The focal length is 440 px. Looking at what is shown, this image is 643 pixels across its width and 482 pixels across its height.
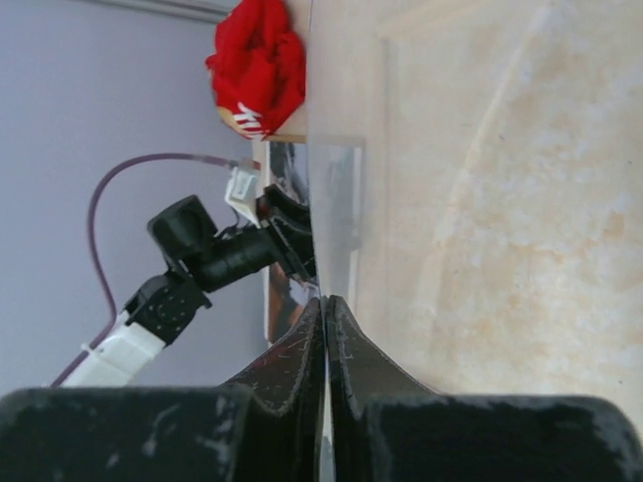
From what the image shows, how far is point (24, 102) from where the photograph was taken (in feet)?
2.414

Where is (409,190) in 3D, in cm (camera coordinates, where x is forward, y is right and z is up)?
(50.3, 10.3, 5.9)

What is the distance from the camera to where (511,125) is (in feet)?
1.253

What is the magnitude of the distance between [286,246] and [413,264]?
0.151 metres

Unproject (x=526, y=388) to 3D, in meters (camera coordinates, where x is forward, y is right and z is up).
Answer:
(0.390, 0.190, -0.136)

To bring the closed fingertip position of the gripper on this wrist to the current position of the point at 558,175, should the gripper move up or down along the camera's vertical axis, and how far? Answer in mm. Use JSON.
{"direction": "up", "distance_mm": 76}

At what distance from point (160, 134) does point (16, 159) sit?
23.6cm

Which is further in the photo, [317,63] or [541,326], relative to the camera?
[317,63]

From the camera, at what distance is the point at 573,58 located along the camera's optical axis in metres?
0.331

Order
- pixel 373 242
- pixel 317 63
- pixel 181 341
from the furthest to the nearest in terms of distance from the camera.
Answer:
1. pixel 181 341
2. pixel 317 63
3. pixel 373 242

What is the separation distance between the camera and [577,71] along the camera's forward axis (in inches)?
12.93

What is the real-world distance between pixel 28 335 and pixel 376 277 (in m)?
0.601

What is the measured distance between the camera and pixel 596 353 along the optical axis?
33.4cm

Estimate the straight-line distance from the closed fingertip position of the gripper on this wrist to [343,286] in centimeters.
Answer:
48.2

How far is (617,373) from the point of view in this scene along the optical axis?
1.054ft

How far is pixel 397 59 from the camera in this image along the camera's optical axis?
0.502m

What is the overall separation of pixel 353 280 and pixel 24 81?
0.638 metres

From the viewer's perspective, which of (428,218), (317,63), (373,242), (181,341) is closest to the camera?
(428,218)

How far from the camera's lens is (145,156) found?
2.730 ft

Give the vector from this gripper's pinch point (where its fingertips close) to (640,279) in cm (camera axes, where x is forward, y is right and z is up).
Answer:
(15.4, 23.0, -0.7)

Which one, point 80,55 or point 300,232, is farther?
point 80,55

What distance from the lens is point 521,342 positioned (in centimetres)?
39.1

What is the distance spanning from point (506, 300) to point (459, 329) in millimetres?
71

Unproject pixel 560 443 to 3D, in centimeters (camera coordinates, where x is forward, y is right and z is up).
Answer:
(3.0, 1.7, -1.5)

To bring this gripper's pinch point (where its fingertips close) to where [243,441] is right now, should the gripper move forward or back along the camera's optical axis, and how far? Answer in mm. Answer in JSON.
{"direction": "back", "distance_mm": 115}

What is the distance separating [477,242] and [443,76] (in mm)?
175

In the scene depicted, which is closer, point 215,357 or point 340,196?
point 340,196
